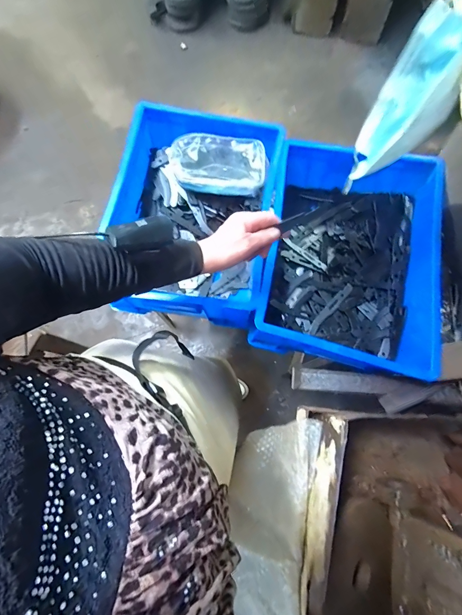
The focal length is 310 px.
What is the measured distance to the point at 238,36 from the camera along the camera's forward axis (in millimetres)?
1770

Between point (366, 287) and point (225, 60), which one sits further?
point (225, 60)

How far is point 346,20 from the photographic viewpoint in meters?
1.57

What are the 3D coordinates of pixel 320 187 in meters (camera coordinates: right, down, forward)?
(0.198, -0.267, 0.692)

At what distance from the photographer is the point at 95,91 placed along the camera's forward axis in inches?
64.01

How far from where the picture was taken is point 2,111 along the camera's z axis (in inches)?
61.52

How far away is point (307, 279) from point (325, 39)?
5.732 ft

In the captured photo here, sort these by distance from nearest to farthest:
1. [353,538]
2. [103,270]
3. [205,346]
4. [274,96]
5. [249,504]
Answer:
[103,270], [353,538], [249,504], [205,346], [274,96]

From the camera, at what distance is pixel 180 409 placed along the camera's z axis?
0.35 meters

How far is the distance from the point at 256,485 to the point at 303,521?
0.338 feet

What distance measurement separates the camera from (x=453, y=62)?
0.29 metres

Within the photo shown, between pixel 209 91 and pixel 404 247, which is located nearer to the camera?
pixel 404 247

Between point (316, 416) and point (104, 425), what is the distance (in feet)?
1.34

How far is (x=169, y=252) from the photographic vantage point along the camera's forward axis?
0.38 meters

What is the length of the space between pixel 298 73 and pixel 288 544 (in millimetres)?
2099

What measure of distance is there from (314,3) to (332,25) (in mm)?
135

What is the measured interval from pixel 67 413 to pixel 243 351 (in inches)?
43.02

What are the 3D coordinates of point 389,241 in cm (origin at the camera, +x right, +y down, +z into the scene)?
(32.2, -13.4, 63.4)

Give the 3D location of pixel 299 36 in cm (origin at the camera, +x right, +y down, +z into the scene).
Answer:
(36.9, -146.4, 169.6)

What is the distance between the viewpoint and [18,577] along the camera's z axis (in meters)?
0.13

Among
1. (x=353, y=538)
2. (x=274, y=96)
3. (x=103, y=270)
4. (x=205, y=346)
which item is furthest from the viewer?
(x=274, y=96)

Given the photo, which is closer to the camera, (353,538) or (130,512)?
(130,512)

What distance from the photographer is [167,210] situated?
0.68 meters
